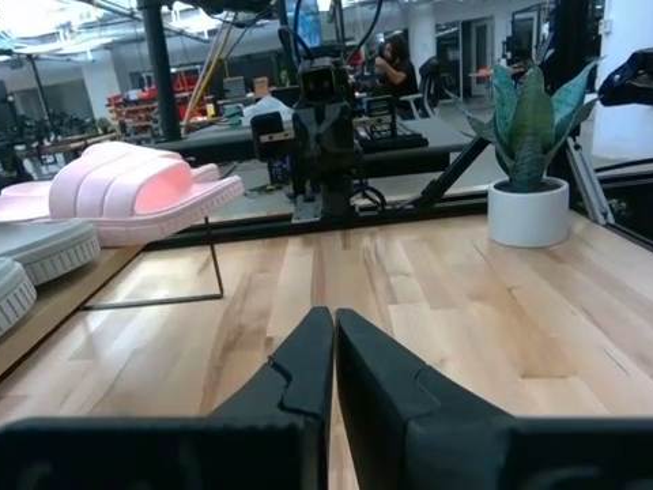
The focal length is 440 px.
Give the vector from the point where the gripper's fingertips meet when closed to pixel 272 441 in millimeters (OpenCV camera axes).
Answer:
(-6, -4, -75)

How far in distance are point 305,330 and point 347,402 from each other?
0.02 m

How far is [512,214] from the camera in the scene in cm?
52.2

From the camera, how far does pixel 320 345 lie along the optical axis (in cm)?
8.3

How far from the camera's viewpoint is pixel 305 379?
6.8cm

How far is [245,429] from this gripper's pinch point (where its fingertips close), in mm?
76

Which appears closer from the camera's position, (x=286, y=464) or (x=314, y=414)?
(x=286, y=464)

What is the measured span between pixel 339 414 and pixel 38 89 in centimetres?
422.4

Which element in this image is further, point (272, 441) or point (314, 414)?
point (314, 414)

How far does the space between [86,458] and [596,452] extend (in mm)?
42

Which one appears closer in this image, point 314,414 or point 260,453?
point 260,453

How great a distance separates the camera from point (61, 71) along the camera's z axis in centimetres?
345.9

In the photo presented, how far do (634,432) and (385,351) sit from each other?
0.05 metres

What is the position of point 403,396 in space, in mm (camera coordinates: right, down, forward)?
(11, 22, 64)

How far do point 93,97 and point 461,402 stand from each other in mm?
4171

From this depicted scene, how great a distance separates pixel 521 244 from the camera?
51.7 cm

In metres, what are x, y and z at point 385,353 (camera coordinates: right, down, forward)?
(0.010, 0.019, 0.080)

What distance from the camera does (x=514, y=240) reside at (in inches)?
20.49

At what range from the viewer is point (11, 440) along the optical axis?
0.109ft

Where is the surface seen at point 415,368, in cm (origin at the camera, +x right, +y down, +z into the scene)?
(1.5, 2.0, 7.4)

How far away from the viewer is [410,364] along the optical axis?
0.08 meters

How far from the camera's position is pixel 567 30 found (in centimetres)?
65.0
